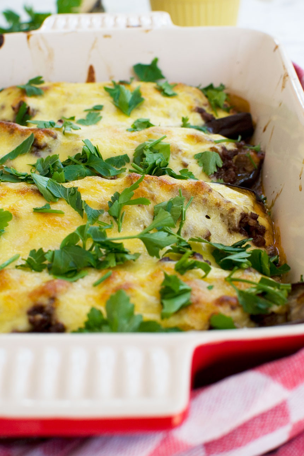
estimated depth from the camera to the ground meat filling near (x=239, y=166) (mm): 458
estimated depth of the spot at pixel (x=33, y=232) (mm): 365
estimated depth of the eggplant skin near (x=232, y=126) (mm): 494
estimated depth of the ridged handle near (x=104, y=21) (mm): 547
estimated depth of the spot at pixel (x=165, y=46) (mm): 537
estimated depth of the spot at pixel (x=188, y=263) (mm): 348
